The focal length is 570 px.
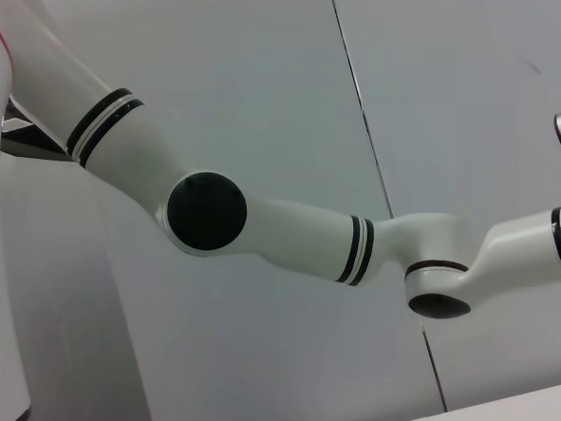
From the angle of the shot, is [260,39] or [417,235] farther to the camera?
[260,39]

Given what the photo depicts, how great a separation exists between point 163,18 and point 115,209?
276 millimetres

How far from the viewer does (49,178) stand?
270.8 cm

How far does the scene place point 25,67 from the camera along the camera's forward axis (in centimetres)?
40.4

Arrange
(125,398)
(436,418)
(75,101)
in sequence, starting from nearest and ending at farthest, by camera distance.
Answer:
(75,101)
(436,418)
(125,398)

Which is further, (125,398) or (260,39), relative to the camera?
(125,398)

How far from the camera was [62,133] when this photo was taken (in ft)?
1.401

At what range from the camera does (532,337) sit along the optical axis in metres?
0.787

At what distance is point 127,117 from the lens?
42.8 centimetres

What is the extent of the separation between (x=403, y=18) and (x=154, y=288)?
0.510 metres

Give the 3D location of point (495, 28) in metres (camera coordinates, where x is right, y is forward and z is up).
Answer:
(0.294, 0.793, 0.249)

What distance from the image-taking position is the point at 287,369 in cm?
79.8

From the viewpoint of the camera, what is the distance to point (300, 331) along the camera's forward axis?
79.9 cm

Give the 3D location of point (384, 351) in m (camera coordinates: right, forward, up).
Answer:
(0.144, 0.796, -0.194)

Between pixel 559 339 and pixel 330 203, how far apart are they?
1.178 feet

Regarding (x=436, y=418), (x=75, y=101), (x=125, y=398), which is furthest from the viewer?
(x=125, y=398)

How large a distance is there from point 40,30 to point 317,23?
1.551 ft

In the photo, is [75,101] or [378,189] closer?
[75,101]

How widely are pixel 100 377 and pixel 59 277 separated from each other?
0.513m

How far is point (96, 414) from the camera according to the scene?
275.1 centimetres

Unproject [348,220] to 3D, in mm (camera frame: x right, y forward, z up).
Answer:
(57, 474, -9)

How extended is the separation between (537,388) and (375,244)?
0.463m

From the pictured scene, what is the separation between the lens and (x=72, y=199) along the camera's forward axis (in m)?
2.702
